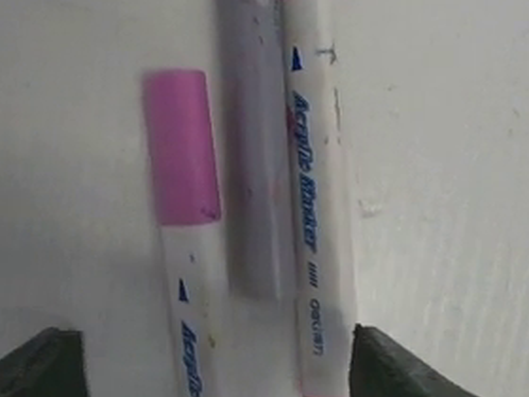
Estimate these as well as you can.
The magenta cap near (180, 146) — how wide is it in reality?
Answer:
about 1.3 centimetres
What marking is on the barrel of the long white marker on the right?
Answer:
It has blue printed lettering that reads "Acrylic Marker" along its length.
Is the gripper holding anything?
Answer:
No, its dark fingers are apart and nothing is gripped between them.
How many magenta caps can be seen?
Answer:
Just one.
